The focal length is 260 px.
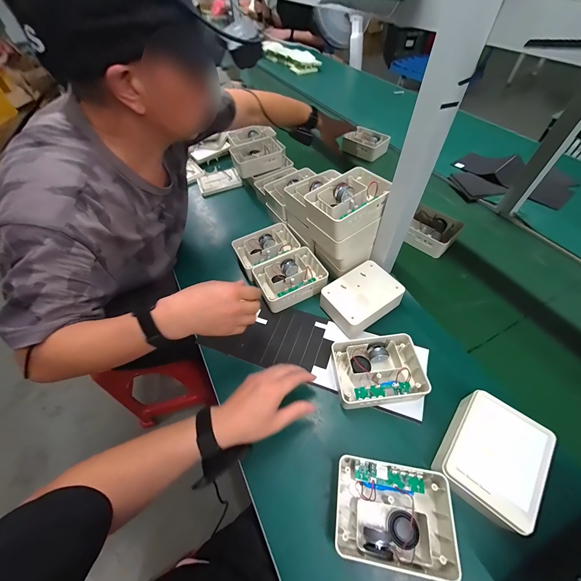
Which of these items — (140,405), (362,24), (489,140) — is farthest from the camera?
(362,24)

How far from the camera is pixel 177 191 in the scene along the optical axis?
0.58 m

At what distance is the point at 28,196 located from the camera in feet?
1.12

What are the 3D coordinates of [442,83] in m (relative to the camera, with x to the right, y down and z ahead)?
(0.178, -0.243, 0.308)

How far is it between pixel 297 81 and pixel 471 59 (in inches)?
62.51

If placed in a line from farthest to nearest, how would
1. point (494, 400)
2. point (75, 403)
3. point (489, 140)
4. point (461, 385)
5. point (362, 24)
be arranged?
point (362, 24)
point (75, 403)
point (489, 140)
point (461, 385)
point (494, 400)

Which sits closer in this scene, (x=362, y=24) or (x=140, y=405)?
(x=140, y=405)

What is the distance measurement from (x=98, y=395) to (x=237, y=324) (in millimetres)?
1298

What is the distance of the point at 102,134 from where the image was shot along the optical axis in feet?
1.33

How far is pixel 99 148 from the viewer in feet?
1.35

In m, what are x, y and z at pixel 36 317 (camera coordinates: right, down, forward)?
(-0.345, 0.037, 0.357)

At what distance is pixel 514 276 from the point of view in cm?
62.8

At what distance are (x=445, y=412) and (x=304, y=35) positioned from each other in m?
2.42

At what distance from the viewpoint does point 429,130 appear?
1.133ft

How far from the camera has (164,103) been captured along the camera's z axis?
40.0 centimetres

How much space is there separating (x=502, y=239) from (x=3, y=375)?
6.978 ft

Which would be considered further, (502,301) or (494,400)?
(502,301)

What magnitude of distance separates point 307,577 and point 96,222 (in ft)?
1.87

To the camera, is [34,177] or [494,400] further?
[494,400]

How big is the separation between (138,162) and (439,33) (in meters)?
0.46

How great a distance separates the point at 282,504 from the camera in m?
0.38

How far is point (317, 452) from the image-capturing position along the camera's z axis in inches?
16.51

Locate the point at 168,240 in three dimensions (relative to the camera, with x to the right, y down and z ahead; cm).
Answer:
(-27.2, -11.2, 58.6)
